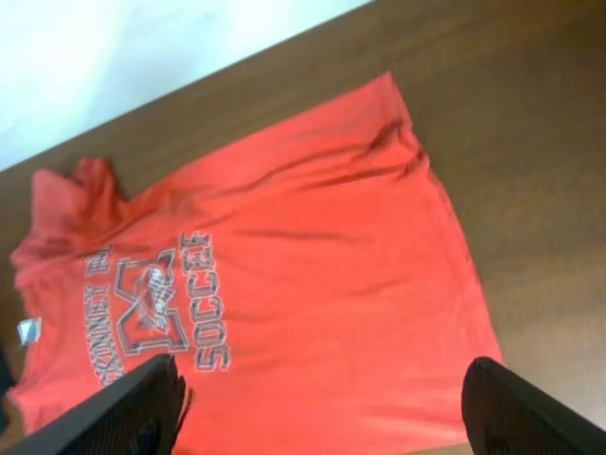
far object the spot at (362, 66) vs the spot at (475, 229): spot at (362, 66)
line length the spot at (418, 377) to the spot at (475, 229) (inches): 7
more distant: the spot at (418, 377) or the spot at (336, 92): spot at (336, 92)
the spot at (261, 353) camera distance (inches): 21
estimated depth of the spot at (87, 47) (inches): 22
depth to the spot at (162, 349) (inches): 23
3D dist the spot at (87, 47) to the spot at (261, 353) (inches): 19
